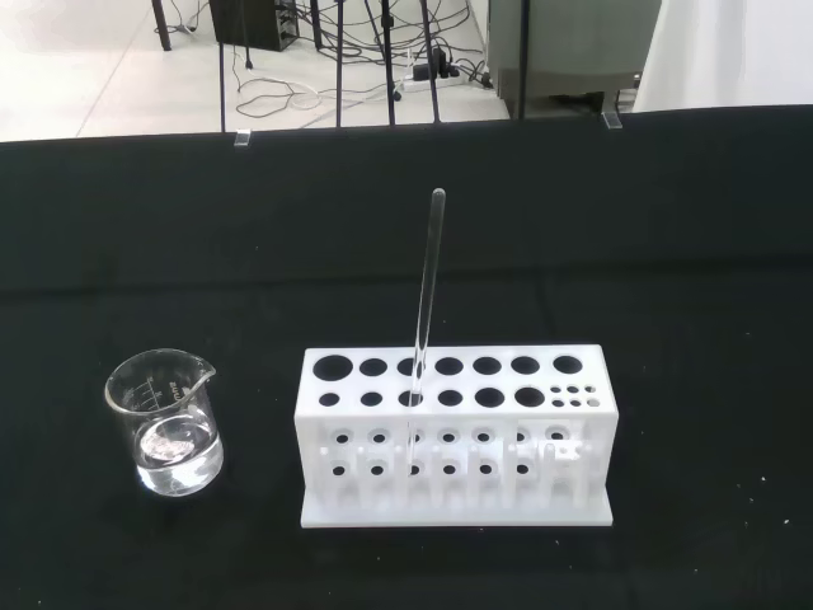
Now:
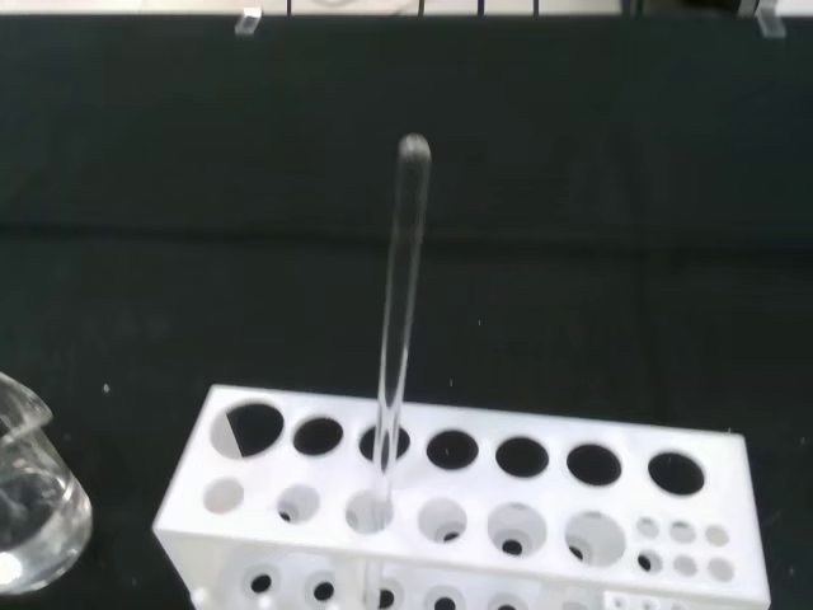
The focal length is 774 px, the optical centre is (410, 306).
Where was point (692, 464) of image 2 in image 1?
[575, 359]
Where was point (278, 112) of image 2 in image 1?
[281, 200]
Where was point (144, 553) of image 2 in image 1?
[261, 464]
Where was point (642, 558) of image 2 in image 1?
[553, 402]
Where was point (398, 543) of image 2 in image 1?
[429, 409]
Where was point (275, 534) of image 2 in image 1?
[362, 412]
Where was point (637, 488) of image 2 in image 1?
[548, 372]
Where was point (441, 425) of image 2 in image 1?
[441, 355]
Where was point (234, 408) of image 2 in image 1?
[322, 358]
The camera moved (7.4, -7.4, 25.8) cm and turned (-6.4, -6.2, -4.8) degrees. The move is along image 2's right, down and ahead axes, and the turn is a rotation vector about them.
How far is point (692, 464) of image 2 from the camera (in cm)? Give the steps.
Same point in image 1: (575, 359)
Lens distortion: small
Corrected for the turn = (575, 359) rotated by (6.4, 6.2, 4.8) degrees = (663, 290)
Disparity in y = 290 − 464 = -174 px
Pixels from centre = 290 − 306 = -16 px
Depth = (focal length × move down − pixels from centre × move ahead) / disparity = (774 × (-7.4) − (-16) × 25.8) / (-174) = (-5727.6 − (-412.8)) / (-174) = -5314.8 / (-174) = 30.5 cm
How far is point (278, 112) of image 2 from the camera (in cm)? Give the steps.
Same point in image 1: (281, 200)
Lens distortion: small
Corrected for the turn = (281, 200) rotated by (6.4, 6.2, 4.8) degrees = (377, 105)
Disparity in x = 377 − 278 = 99 px
Pixels from centre = 377 − 410 = -33 px
Depth = (focal length × move right − pixels from centre × move ahead) / disparity = (774 × 7.4 − (-33) × 25.8) / 99 = (5727.6 − (-851.4)) / 99 = 6579 / 99 = 66.5 cm
